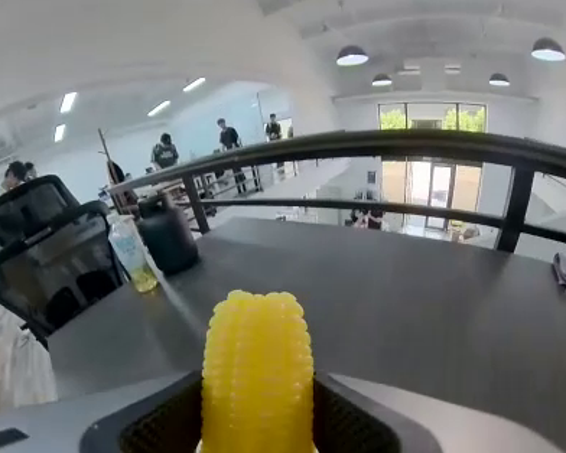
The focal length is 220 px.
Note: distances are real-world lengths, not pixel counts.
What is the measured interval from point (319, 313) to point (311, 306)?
0.024 m

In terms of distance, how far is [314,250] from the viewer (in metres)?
0.546

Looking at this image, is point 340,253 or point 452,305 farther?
point 340,253

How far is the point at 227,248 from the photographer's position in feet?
2.077

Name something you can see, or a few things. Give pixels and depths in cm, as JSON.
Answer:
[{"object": "corn cob", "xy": [256, 442], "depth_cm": 5.7}]

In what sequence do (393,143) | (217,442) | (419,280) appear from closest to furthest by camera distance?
(217,442)
(419,280)
(393,143)

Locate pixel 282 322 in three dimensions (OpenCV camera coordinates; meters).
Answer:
(0.000, 0.039, 0.083)

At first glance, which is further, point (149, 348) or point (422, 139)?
point (422, 139)

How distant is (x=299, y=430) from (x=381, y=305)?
0.329 metres

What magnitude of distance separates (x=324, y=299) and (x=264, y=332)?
325 mm

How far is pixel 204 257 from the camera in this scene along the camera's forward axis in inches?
24.00

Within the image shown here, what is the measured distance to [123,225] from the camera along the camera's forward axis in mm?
440

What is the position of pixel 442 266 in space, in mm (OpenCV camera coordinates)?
(343, 71, 416)

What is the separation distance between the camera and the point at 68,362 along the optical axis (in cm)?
27.7

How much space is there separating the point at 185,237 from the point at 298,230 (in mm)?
327

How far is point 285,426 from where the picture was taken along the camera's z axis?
6.1 centimetres

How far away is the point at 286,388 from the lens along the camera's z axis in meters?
0.068

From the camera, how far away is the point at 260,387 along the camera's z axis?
66mm
